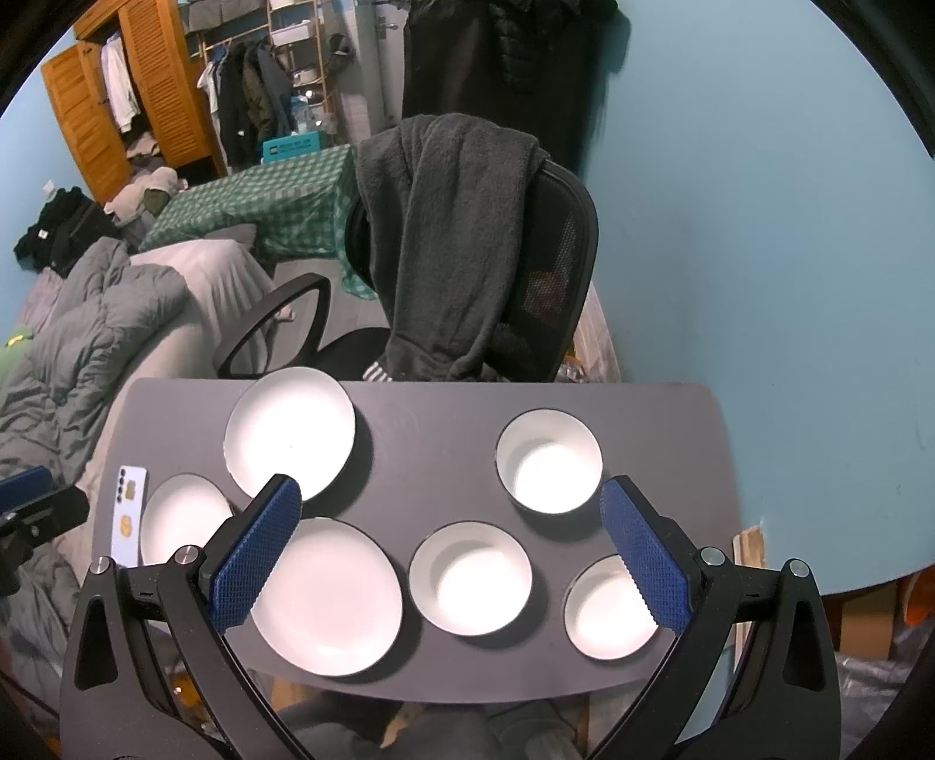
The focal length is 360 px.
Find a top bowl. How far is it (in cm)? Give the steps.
Location: (550, 463)
Endpoints: (504, 487), (593, 436)
Span in pixels = sqrt((593 - 504)**2 + (487 - 436)**2) = 103 px
Actual span ~ 10.2 cm
Depth = focal length * actual span / span in pixels = 360 * 10.2 / 103 = 35.7 cm
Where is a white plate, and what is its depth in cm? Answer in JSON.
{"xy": [293, 423], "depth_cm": 38.4}
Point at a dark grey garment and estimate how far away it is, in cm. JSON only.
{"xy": [443, 183], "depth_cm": 42.3}
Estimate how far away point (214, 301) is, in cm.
91.4
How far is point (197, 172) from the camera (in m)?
1.53
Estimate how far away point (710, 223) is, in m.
0.38
